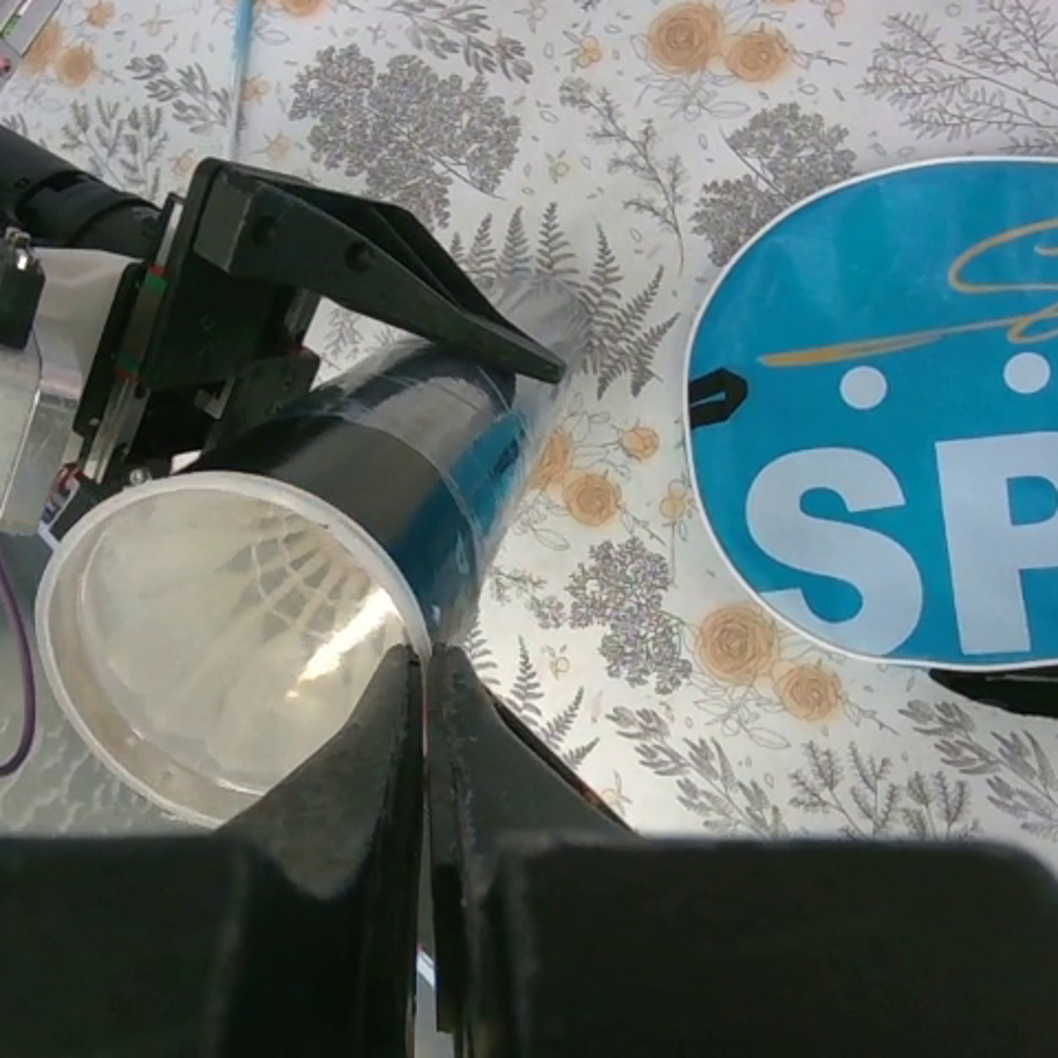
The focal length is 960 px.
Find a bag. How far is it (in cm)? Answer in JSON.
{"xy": [1023, 351], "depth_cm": 44.3}
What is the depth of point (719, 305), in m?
0.480
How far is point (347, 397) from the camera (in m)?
0.202
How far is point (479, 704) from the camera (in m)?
0.110
